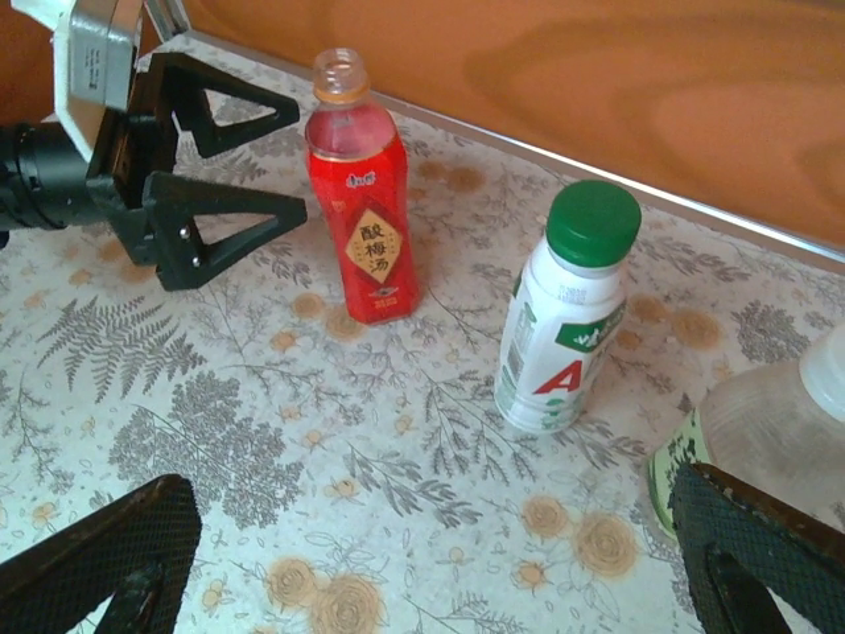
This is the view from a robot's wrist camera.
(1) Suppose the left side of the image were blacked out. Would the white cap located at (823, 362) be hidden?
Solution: no
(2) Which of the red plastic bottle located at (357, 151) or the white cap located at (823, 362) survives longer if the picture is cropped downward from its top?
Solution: the white cap
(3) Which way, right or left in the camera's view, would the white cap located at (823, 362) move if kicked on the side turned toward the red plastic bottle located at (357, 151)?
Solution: right
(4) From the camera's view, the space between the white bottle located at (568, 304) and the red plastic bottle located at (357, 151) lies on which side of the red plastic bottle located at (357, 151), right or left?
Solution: right
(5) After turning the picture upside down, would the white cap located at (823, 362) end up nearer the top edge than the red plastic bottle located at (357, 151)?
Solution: yes
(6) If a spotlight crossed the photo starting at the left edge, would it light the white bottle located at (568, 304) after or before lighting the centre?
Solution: after
